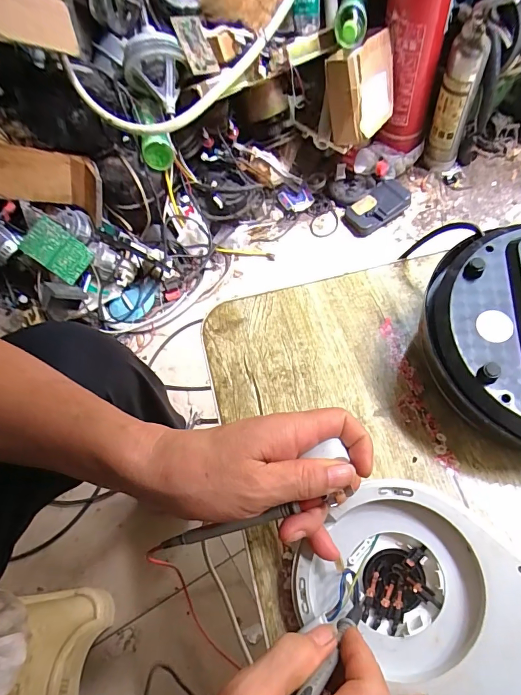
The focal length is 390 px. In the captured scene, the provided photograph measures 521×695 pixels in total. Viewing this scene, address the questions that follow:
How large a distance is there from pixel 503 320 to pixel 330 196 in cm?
97.0

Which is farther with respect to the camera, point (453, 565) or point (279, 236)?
point (279, 236)

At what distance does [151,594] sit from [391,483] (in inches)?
25.90

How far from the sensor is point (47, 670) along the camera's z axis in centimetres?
53.7

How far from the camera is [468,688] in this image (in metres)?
0.194

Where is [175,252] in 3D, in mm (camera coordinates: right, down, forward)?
(-208, -222, 1128)

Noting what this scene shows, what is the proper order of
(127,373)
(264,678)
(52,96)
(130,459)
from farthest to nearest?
1. (52,96)
2. (127,373)
3. (130,459)
4. (264,678)

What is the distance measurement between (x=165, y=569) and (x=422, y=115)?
1.314 m

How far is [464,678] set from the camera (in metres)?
0.197

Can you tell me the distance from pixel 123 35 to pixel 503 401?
1.097 metres

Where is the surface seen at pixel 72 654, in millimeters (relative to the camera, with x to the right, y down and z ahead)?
(-300, 492, 579)

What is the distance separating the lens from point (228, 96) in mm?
1006

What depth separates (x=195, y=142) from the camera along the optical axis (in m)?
1.137

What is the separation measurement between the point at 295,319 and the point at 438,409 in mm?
175

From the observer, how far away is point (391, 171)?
1.223 meters

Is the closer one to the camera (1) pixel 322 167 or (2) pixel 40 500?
(2) pixel 40 500

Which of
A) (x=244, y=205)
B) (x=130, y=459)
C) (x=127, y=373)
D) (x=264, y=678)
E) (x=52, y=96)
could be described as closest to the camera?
(x=264, y=678)

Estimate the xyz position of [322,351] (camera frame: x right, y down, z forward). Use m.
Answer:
(0.066, 0.010, 0.404)

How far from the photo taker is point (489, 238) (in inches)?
14.31

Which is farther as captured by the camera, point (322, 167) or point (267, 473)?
point (322, 167)

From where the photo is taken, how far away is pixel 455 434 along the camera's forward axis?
331 millimetres

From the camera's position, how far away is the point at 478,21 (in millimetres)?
1010

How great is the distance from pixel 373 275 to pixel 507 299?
15.2 cm
